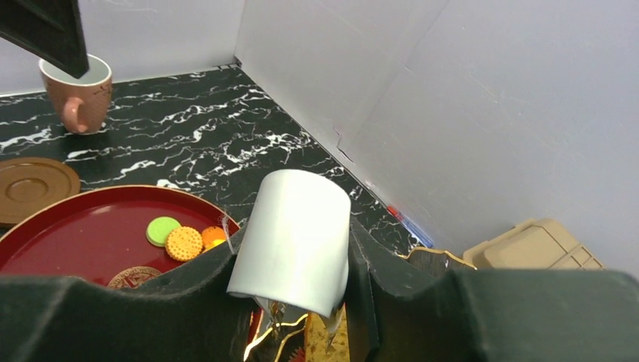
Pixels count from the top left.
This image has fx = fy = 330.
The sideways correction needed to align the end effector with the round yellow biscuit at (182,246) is 17.3 centimetres to the left.
